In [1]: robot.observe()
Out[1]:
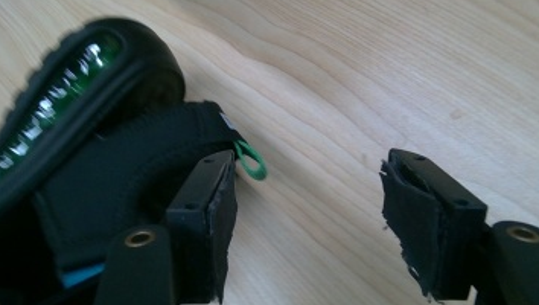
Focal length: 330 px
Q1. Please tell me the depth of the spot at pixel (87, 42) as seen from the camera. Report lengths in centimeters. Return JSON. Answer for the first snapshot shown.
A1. {"answer_cm": 13.2}

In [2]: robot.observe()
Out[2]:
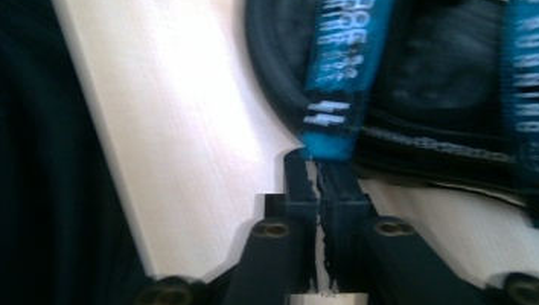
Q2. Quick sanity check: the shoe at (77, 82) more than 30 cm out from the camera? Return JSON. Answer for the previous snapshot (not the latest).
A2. {"answer": false}

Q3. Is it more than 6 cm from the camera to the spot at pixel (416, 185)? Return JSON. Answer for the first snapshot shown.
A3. {"answer": true}

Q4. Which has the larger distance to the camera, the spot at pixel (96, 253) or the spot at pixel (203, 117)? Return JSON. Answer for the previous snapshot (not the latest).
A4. {"answer": "spot at pixel (203, 117)"}

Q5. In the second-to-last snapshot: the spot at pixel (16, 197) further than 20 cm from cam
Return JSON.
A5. {"answer": false}

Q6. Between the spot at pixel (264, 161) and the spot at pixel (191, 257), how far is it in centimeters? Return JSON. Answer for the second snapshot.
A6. {"answer_cm": 5.8}

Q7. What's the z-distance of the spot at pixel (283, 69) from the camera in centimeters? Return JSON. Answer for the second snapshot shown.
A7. {"answer_cm": 12.0}

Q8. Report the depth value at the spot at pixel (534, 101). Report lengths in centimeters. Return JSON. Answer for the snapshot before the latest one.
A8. {"answer_cm": 16.1}

